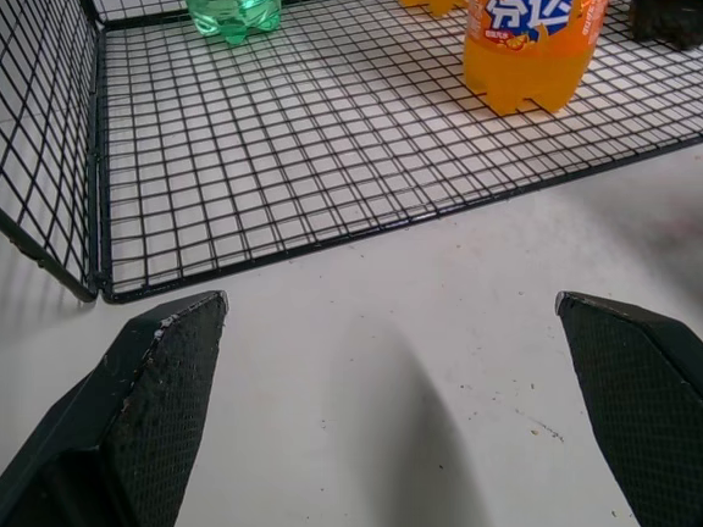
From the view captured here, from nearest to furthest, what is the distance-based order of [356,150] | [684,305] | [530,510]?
[530,510] < [684,305] < [356,150]

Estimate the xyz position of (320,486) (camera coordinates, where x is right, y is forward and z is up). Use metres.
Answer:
(-0.008, 0.122, -0.057)

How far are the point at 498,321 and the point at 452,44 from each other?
0.686 feet

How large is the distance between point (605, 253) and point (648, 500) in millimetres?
121

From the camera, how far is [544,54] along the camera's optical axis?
0.212m

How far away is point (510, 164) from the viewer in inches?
8.48

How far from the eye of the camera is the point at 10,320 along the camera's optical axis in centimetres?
16.3

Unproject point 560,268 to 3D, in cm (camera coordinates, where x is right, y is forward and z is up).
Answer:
(7.4, 17.1, -0.2)

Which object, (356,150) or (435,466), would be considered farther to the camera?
(356,150)

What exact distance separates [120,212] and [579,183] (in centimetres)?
19.4

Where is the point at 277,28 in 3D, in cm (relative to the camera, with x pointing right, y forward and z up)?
(-4.9, 32.2, 15.7)

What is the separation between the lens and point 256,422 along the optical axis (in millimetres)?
134

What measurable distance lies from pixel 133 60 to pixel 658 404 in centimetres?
33.0

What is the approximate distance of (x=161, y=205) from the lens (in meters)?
0.204

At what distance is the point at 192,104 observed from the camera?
0.261m

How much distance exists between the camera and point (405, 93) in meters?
0.260

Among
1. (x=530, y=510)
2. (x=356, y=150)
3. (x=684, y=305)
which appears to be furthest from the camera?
(x=356, y=150)

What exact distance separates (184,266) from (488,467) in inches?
4.86

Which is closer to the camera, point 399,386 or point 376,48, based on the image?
point 399,386

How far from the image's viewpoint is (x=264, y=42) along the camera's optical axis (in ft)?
1.024

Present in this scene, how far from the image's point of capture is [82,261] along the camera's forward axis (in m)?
0.180

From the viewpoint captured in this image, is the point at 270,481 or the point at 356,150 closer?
the point at 270,481

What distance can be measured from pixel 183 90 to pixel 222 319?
0.212 meters
